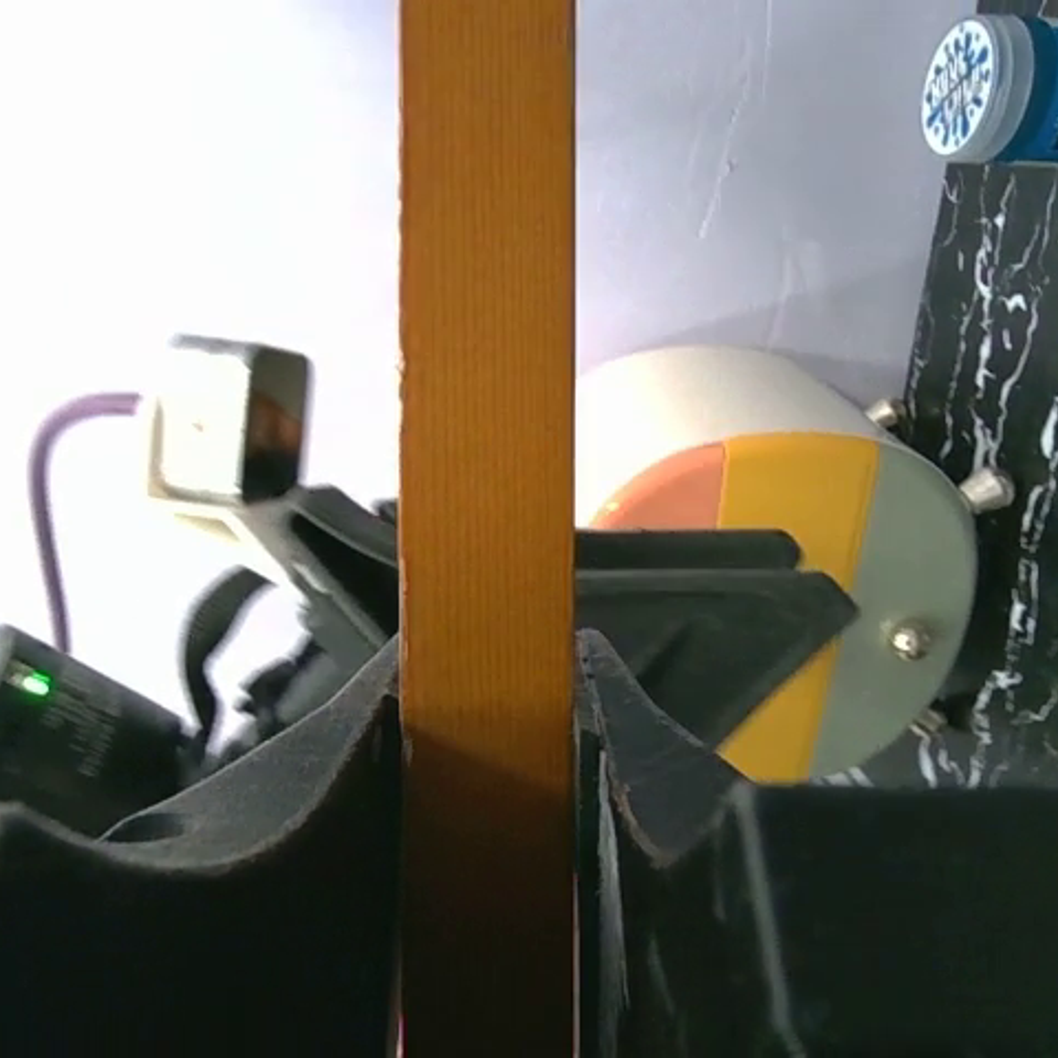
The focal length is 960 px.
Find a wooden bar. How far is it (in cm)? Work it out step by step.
Pixel: (488, 71)
Edges: (400, 529), (571, 529)
Size in the image = 571 - 400 = 171 px
Actual size ≈ 1.8 cm
Depth = focal length * actual size / size in the image = 960 * 1.8 / 171 = 10.1 cm
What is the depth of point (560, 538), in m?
0.10
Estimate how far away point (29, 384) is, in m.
0.59
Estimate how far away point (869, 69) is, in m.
0.58
